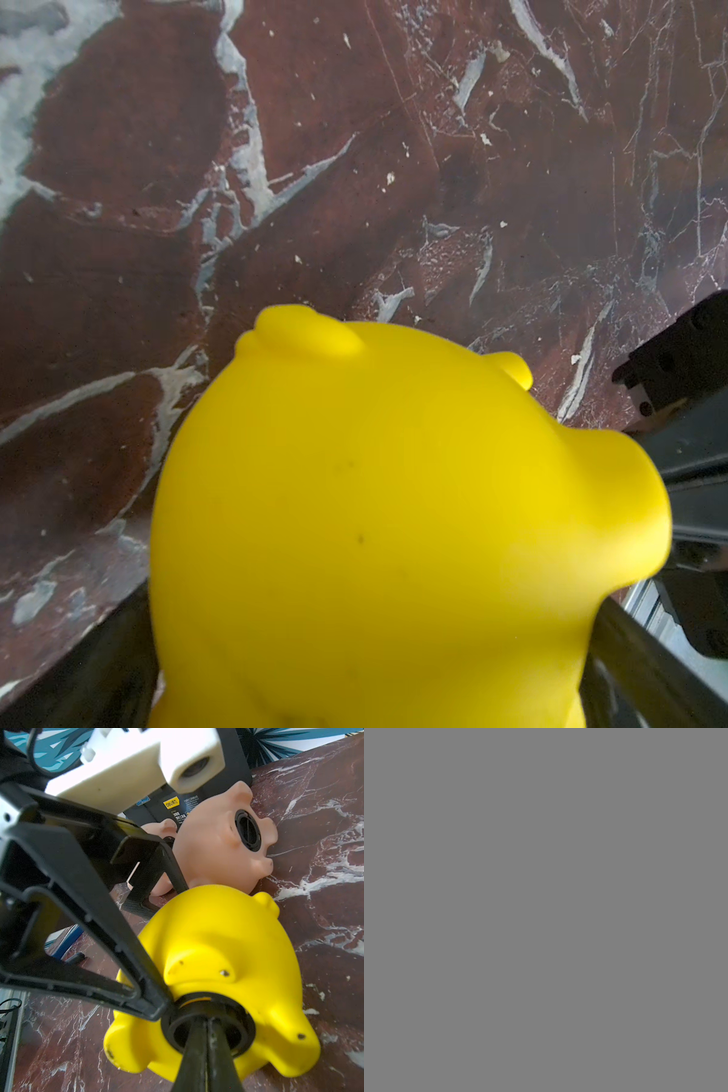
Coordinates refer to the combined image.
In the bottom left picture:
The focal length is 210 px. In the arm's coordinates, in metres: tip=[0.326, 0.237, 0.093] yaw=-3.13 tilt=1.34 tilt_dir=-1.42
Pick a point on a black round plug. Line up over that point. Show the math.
Black round plug: pixel (178, 1031)
Where the gripper would land: (206, 1023)
Error right in the picture ≈ -0.011 m
Error up in the picture ≈ -0.003 m
Picture right, in the arm's axes = (cos(yaw), sin(yaw)) = (cos(-3.13), sin(-3.13)) = (-1.000, -0.012)
Picture up, in the arm's axes = (-sin(yaw), cos(yaw)) = (0.012, -1.000)
Move = error right · picture right + error up · picture up = -0.011 · (-1.000, -0.012) + (-0.003) · (0.012, -1.000) = (0.011, 0.003) m
Goal = tip + move = (0.326, 0.237) + (0.011, 0.003) = (0.337, 0.240) m
Distance to move = √(0.011² + 0.003²) = 0.011 m
Already lined up (within 0.02 m)? 0.011 < 0.02, so yes
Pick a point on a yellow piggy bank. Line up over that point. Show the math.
Yellow piggy bank: pixel (218, 942)
Where the gripper would land: (206, 1023)
Error right in the picture ≈ 0.020 m
Error up in the picture ≈ 0.021 m
Picture right, in the arm's axes = (cos(yaw), sin(yaw)) = (cos(-3.13), sin(-3.13)) = (-1.000, -0.012)
Picture up, in the arm's axes = (-sin(yaw), cos(yaw)) = (0.012, -1.000)
Move = error right · picture right + error up · picture up = 0.020 · (-1.000, -0.012) + 0.021 · (0.012, -1.000) = (-0.020, -0.021) m
Goal = tip + move = (0.326, 0.237) + (-0.020, -0.021) = (0.306, 0.216) m
Distance to move = √((-0.020)² + (-0.021)²) = 0.029 m
Already lined up (within 0.02 m)? 0.029 ≥ 0.02, so no
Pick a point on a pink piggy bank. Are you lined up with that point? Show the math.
Pink piggy bank: pixel (218, 854)
Where the gripper would land: (206, 1023)
Error right in the picture ≈ 0.014 m
Error up in the picture ≈ 0.135 m
Picture right, in the arm's axes = (cos(yaw), sin(yaw)) = (cos(-3.13), sin(-3.13)) = (-1.000, -0.012)
Picture up, in the arm's axes = (-sin(yaw), cos(yaw)) = (0.012, -1.000)
Move = error right · picture right + error up · picture up = 0.014 · (-1.000, -0.012) + 0.135 · (0.012, -1.000) = (-0.012, -0.135) m
Goal = tip + move = (0.326, 0.237) + (-0.012, -0.135) = (0.314, 0.102) m
Distance to move = √((-0.012)² + (-0.135)²) = 0.136 m
Lined up (within 0.02 m)? 0.136 ≥ 0.02, so no
